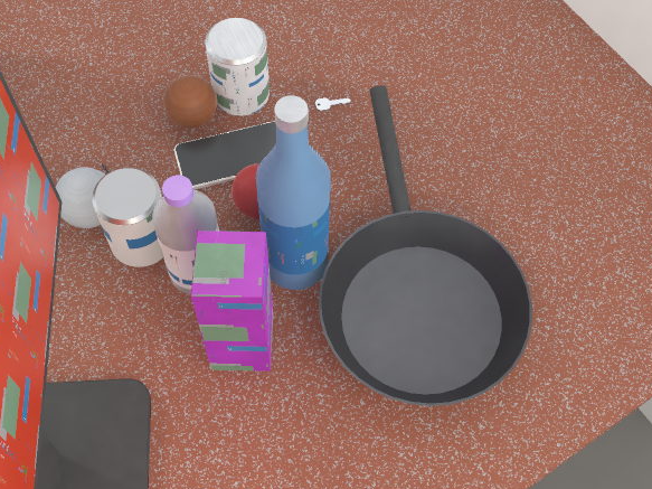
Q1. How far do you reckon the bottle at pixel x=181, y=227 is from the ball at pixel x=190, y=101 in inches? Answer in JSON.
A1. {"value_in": 9.5}

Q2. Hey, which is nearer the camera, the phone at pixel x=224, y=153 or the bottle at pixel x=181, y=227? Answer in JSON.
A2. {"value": "bottle"}

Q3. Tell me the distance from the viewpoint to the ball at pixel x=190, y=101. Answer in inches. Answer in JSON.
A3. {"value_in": 44.2}

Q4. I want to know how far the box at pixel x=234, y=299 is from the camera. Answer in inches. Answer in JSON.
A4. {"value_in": 33.6}

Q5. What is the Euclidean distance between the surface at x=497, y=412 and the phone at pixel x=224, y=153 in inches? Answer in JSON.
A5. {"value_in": 18.1}

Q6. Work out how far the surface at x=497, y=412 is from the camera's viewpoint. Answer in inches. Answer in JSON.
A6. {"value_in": 39.5}

